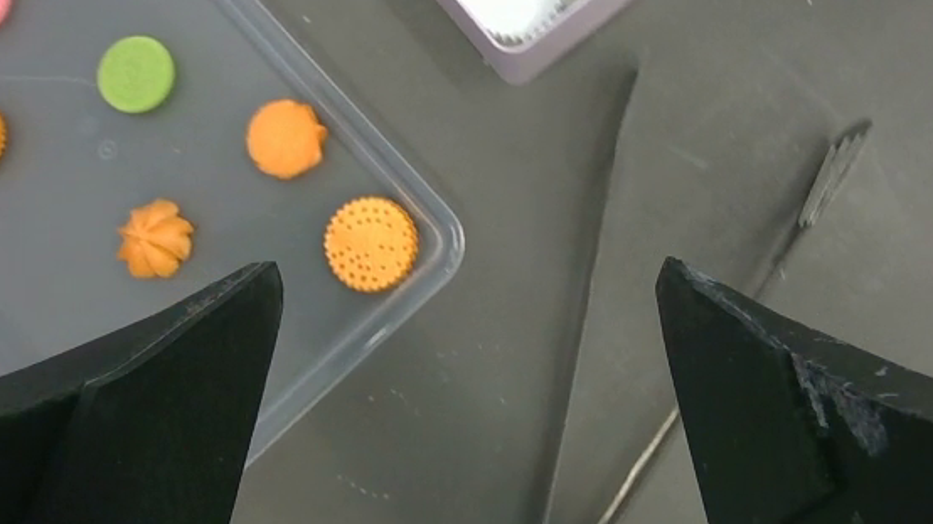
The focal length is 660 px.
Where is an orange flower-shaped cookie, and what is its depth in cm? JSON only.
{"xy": [155, 248], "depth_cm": 35.0}
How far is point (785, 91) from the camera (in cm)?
33.2
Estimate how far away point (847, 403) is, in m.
0.075
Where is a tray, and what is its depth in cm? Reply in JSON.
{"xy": [17, 265], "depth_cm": 37.4}
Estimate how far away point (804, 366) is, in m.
0.087
